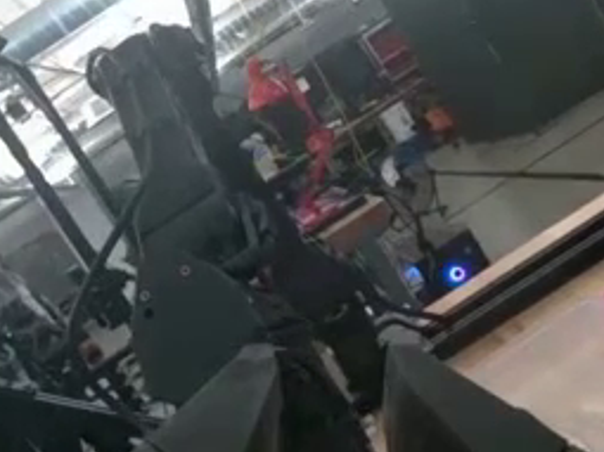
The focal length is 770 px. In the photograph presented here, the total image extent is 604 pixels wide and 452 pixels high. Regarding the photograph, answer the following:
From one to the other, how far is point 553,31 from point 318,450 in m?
5.182

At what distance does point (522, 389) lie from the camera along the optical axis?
2.027ft

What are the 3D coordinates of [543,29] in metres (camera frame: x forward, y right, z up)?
(5.080, 1.563, 1.276)

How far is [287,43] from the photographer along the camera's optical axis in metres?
5.300

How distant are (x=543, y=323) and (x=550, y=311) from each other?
2.0 cm

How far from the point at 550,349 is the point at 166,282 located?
394 millimetres

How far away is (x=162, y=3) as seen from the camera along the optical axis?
4921 mm

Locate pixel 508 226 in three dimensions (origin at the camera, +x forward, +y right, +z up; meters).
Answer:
(4.047, 1.069, -0.001)

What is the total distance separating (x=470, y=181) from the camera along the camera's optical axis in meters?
5.208

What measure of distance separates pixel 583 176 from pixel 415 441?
13.924ft

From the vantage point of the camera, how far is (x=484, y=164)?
5.298m

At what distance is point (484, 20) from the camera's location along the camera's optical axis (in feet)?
16.876

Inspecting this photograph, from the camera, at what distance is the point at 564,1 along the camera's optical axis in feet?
16.490

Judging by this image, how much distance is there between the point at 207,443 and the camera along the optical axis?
0.237ft

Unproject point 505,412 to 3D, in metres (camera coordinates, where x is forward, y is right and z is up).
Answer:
(0.080, 0.021, -0.019)

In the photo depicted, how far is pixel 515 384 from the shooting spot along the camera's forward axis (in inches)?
24.70
